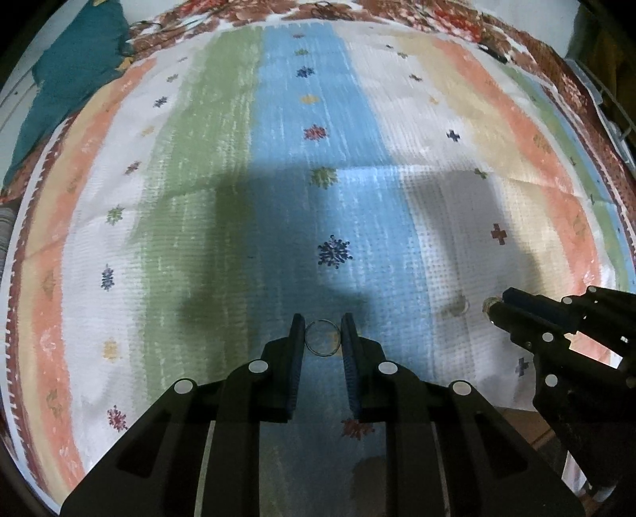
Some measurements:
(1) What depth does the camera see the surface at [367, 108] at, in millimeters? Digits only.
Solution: 204
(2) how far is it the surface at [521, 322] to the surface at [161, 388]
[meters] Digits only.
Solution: 0.227
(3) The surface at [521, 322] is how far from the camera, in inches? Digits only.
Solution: 3.9
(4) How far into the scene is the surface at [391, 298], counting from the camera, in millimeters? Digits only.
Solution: 152
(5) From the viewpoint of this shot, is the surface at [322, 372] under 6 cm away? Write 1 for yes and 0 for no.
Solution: 0
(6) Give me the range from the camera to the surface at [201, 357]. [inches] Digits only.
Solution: 5.3
